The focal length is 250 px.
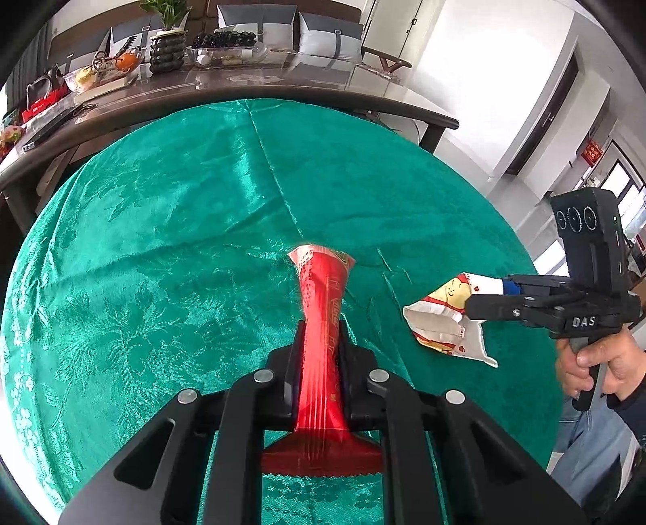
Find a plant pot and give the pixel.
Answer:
[167, 48]

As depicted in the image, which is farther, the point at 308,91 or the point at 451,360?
the point at 308,91

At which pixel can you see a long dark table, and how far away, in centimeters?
(242, 84), 34.0 centimeters

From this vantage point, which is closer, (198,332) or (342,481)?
(342,481)

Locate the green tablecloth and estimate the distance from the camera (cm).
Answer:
(181, 225), 17.0 cm

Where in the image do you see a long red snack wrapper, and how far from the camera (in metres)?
[323,323], 0.100 metres

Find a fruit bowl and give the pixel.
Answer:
[108,68]

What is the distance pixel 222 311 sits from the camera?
142mm

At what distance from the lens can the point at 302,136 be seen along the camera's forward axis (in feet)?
0.992

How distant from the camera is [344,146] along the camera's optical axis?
311 millimetres

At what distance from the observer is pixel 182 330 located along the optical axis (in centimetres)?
12.8

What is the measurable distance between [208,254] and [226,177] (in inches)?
3.79

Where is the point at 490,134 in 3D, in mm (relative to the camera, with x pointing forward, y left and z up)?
(1682, -1587, 1282)

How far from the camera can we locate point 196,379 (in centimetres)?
11.5

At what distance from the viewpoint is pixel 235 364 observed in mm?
126

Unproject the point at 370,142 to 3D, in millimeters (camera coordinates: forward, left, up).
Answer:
(345, -75, 199)

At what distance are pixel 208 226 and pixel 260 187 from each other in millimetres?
66

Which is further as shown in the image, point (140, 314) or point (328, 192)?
point (328, 192)

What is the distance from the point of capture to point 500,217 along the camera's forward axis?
331 millimetres

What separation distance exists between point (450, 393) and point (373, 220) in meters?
0.183

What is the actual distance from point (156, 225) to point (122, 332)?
92 millimetres

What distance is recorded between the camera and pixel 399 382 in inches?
2.99
